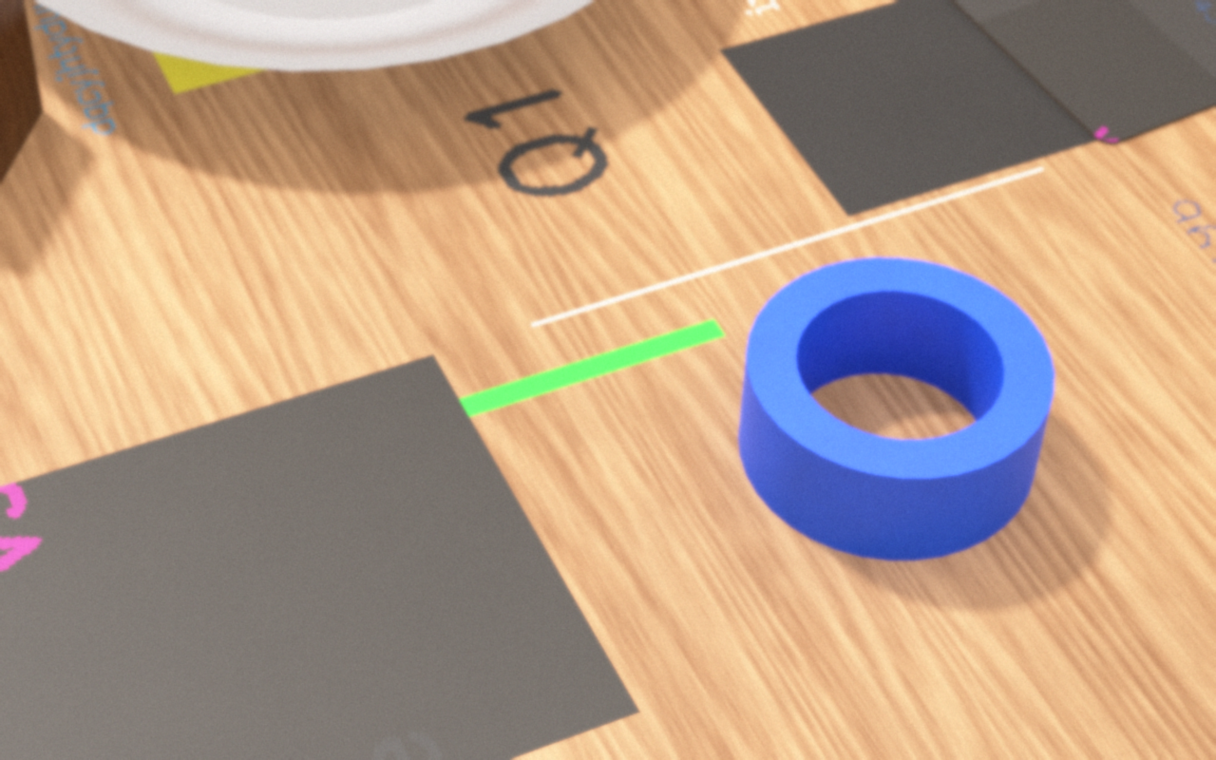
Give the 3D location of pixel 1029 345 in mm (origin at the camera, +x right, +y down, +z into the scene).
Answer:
(65, -5, 385)

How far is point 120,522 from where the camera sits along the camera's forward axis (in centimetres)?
38.0

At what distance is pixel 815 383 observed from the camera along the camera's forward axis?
1.318 feet

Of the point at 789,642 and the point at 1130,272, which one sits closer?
the point at 789,642

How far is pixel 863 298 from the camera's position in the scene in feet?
1.289

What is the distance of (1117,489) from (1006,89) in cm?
9.8

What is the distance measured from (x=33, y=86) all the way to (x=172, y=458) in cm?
8.8

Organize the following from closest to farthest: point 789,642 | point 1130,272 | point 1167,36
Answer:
point 789,642, point 1130,272, point 1167,36

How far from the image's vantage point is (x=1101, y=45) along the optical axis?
1.530 ft

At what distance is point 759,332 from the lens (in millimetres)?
385

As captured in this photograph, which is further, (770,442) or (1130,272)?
(1130,272)

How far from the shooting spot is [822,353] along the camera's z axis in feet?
1.304

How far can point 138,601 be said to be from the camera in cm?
36.9

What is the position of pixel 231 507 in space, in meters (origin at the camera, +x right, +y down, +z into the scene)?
(-0.058, 0.020, 0.383)

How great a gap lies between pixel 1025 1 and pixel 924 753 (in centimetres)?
17.8

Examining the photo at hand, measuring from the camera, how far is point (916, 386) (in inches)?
15.93

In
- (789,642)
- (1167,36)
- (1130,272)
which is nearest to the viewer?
(789,642)

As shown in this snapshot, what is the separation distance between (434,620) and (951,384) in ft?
0.310

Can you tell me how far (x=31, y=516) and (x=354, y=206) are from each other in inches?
3.32

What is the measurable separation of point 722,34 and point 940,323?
0.096 metres

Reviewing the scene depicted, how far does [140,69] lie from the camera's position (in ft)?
1.492

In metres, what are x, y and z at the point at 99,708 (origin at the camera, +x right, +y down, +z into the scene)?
(-0.073, 0.047, 0.356)
